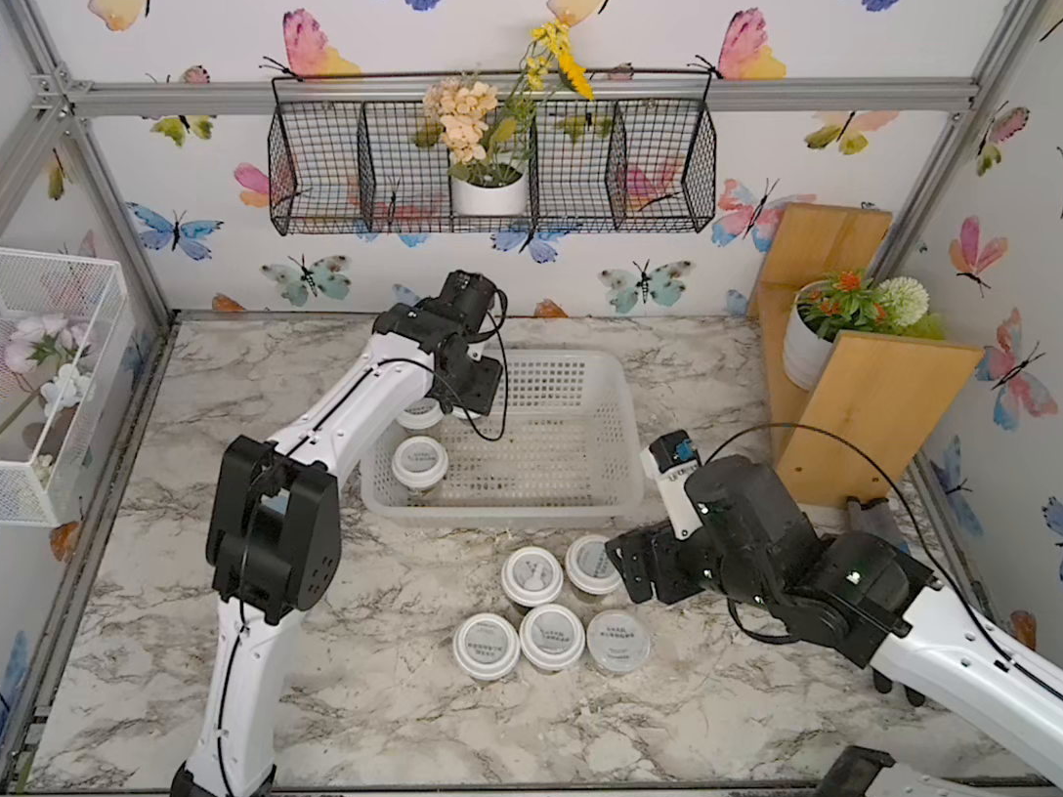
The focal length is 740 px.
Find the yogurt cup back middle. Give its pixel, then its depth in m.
(530, 575), 0.871 m
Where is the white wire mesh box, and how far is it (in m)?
(12, 386), 0.750 m
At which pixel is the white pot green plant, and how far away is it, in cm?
(821, 309), 94.3 cm
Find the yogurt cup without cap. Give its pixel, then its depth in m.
(617, 641), 0.838 m
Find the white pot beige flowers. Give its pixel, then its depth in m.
(486, 131), 0.841 m
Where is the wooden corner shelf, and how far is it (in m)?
(873, 408), 0.858 m
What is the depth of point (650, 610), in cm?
91.5
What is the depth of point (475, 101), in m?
0.824
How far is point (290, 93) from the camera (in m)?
0.954
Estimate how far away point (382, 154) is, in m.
1.002
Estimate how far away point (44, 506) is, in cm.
64.8
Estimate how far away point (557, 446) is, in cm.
106.6
